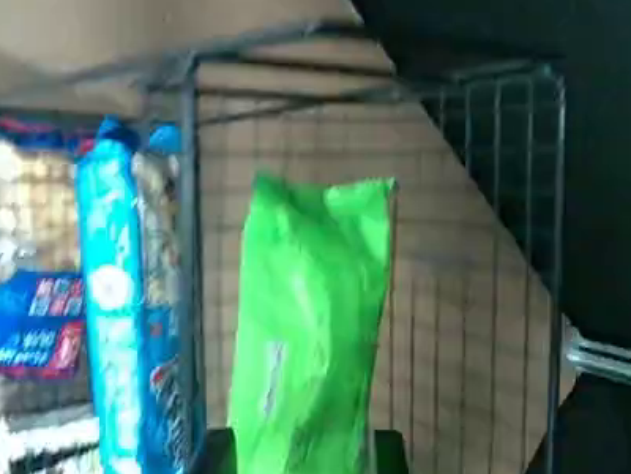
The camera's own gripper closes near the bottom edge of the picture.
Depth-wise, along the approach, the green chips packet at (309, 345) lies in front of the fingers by 3.6 cm.
